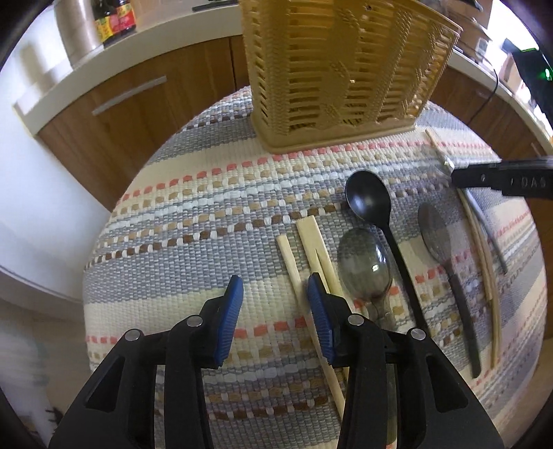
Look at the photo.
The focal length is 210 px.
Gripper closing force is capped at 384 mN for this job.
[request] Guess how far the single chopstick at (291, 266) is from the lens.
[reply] About 13.0 cm.
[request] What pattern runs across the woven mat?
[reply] Multicoloured stripes
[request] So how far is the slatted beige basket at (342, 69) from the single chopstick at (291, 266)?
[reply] About 13.3 cm.
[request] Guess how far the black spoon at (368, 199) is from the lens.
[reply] About 13.6 cm.
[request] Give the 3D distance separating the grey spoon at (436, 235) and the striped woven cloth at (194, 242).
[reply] About 18.6 cm.
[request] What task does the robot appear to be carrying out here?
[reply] It seems to be picking up or sorting utensils laid out on a woven mat.
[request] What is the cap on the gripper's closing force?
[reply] 384 mN
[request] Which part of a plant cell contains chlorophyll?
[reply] The chloroplast
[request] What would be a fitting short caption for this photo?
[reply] Robot grippers above spoons and sticks
